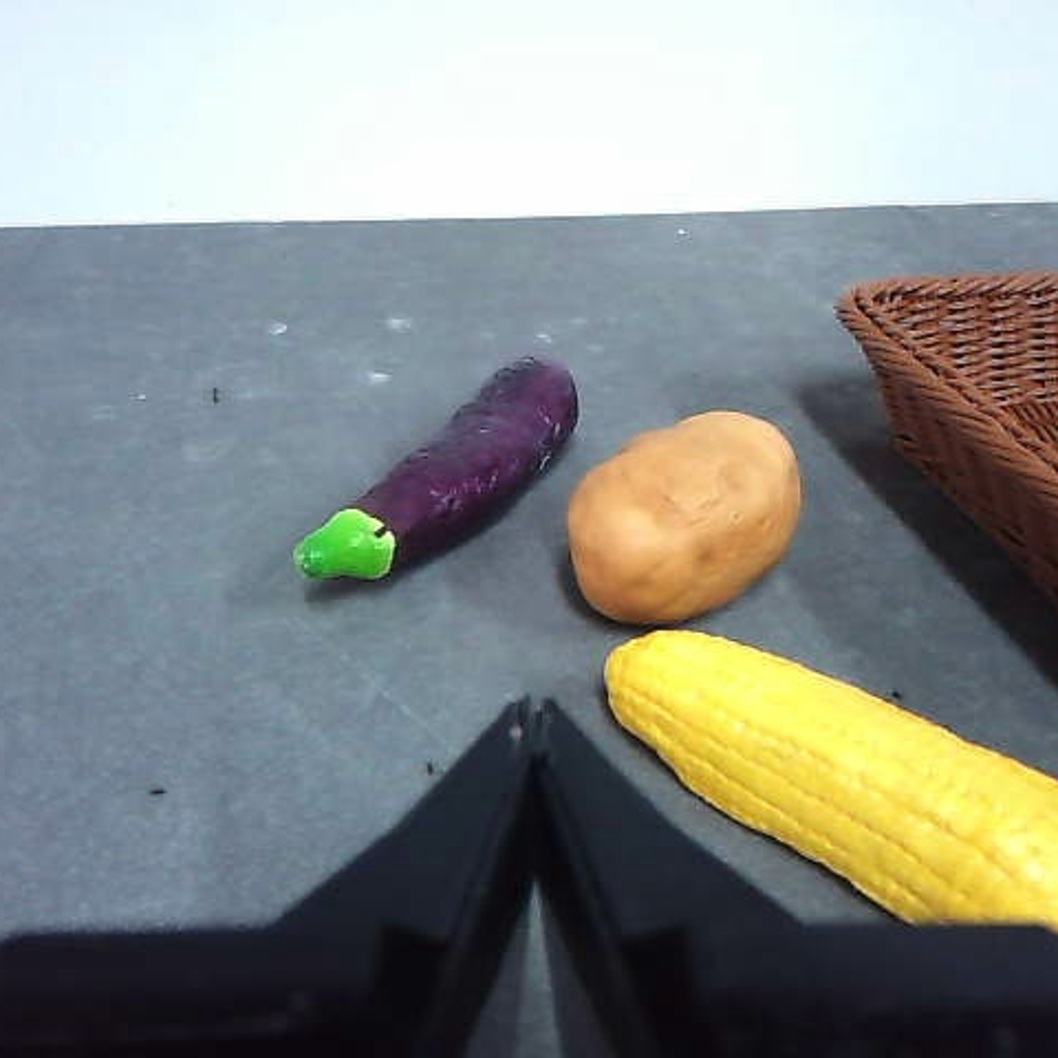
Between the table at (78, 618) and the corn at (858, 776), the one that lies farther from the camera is the table.
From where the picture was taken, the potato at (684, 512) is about 12in away.
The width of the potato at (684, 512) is 3in.
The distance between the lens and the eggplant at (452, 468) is 14in.
